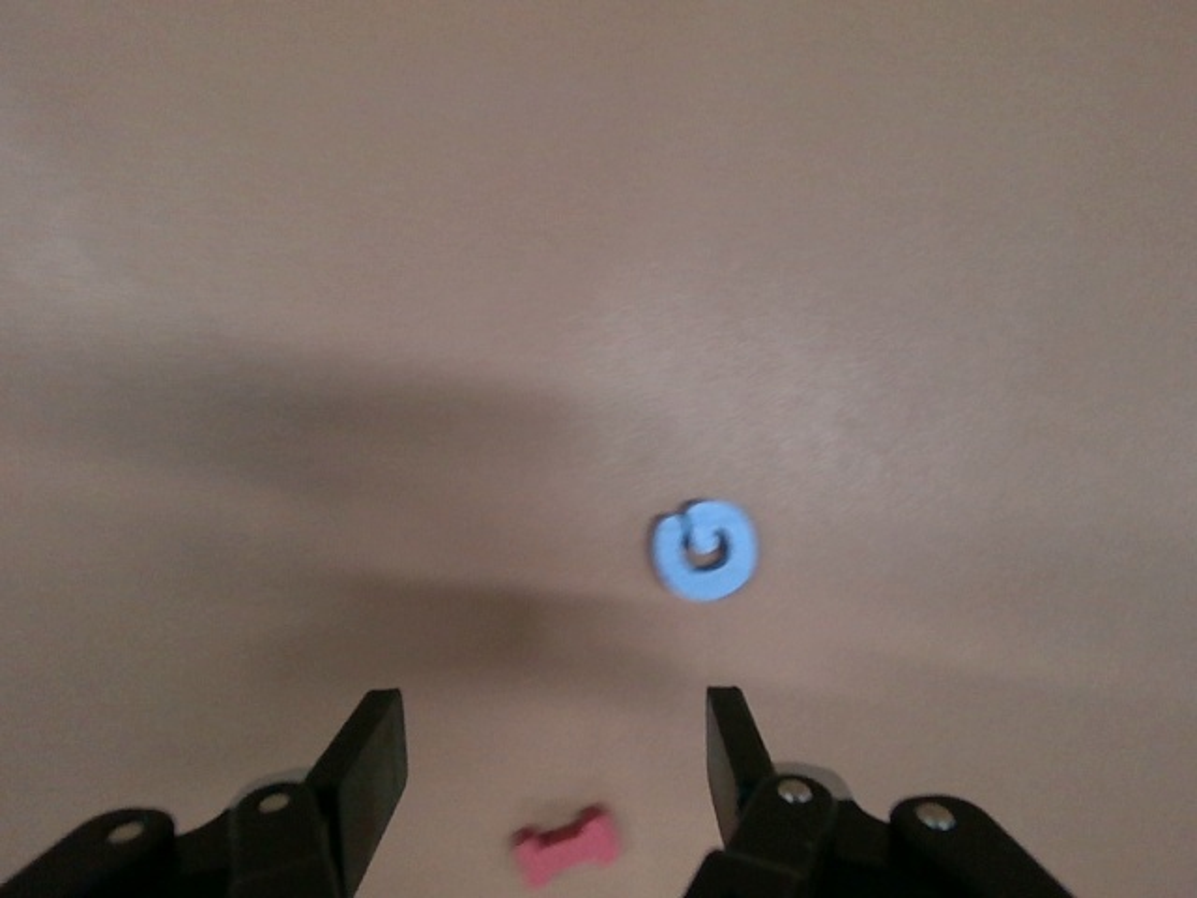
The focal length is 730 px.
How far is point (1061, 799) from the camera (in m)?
0.248
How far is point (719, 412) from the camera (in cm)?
23.5
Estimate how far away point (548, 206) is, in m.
0.228
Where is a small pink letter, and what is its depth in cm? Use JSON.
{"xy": [565, 844], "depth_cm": 23.2}
